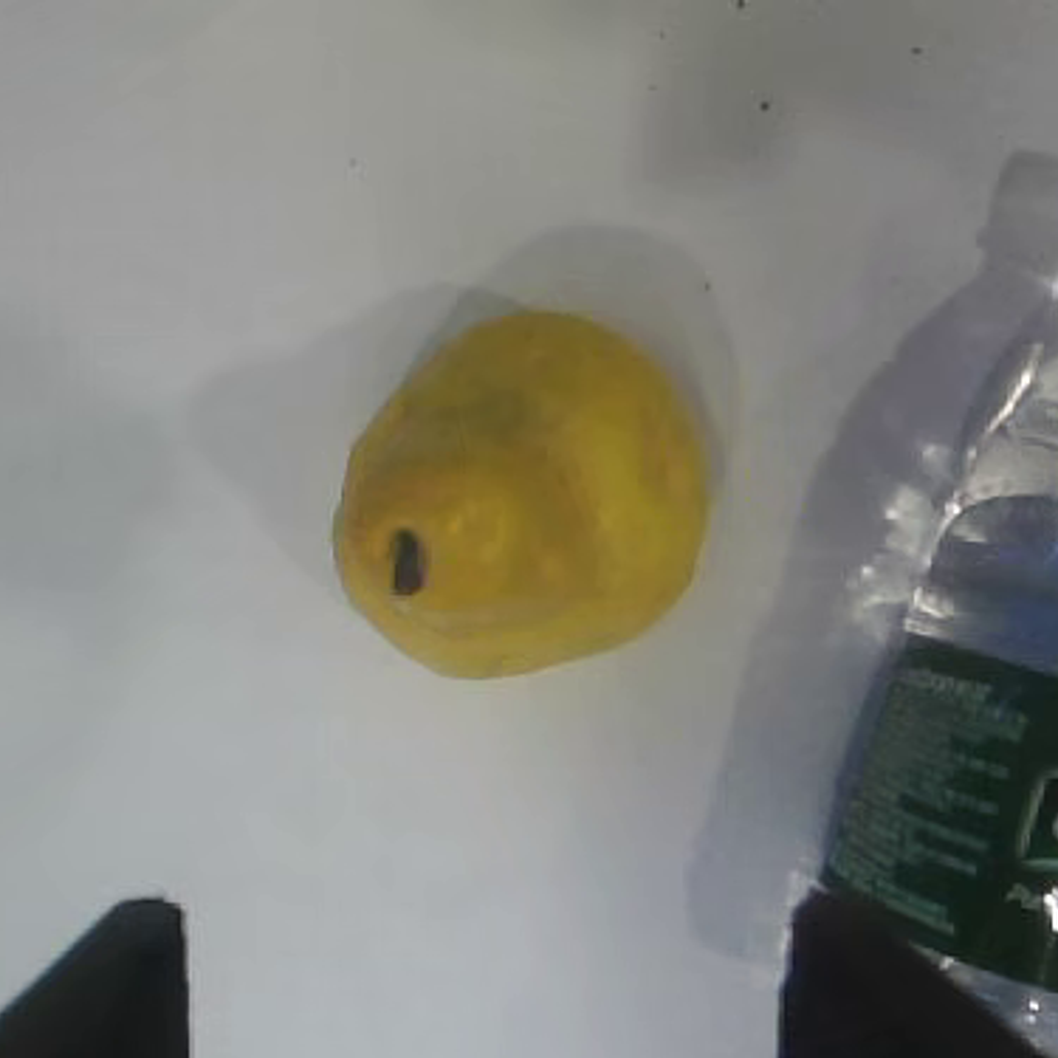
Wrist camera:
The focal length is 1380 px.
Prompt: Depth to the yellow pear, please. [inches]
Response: 9.0

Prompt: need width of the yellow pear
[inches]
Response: 2.9

